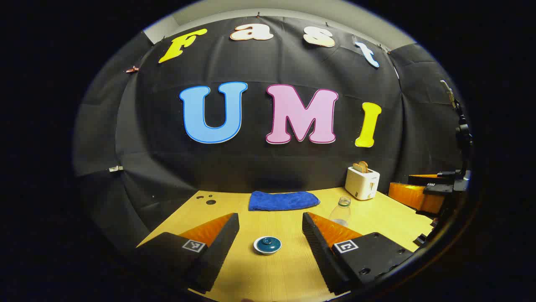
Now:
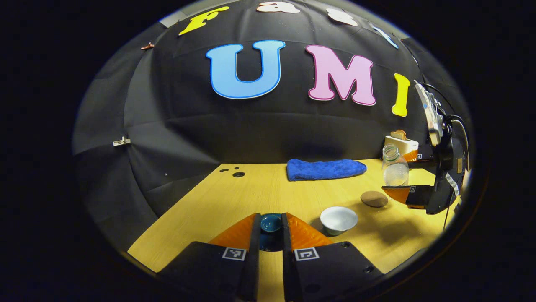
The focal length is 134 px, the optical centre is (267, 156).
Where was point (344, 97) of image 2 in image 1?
[301, 139]
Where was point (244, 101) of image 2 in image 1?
[212, 145]
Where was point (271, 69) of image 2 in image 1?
[233, 116]
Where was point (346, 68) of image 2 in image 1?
[306, 107]
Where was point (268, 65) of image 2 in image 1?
[230, 111]
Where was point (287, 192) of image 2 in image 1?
[245, 221]
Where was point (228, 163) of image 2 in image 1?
[204, 191]
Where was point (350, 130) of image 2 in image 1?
[307, 165]
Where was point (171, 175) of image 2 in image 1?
[157, 197]
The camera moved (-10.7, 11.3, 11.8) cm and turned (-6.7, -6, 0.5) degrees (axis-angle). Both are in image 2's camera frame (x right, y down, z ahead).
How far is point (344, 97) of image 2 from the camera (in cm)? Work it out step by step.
In image 1: (301, 139)
Lens distortion: too large to triangulate
Depth ≈ 45.4 cm
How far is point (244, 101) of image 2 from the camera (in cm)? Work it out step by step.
In image 1: (212, 145)
Lens distortion: too large to triangulate
Depth ≈ 49.6 cm
